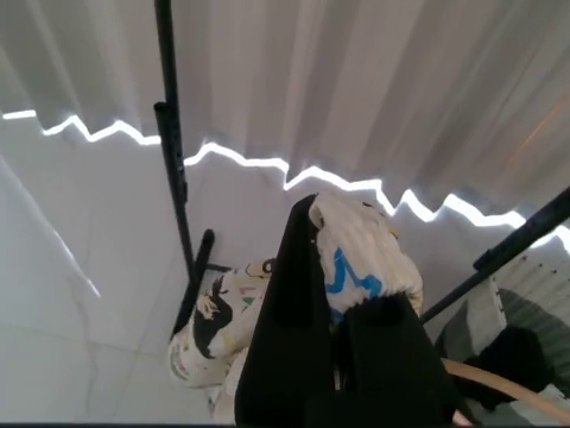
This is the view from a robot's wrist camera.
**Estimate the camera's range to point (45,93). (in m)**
1.34 m.

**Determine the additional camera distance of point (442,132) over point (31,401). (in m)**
0.24 m.

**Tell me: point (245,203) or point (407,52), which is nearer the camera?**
Point (407,52).

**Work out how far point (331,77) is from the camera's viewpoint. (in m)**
1.14 m.

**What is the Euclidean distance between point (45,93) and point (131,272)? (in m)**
0.71 m.

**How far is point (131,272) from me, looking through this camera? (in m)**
1.23 m.

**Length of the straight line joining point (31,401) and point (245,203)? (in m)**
0.85 m.

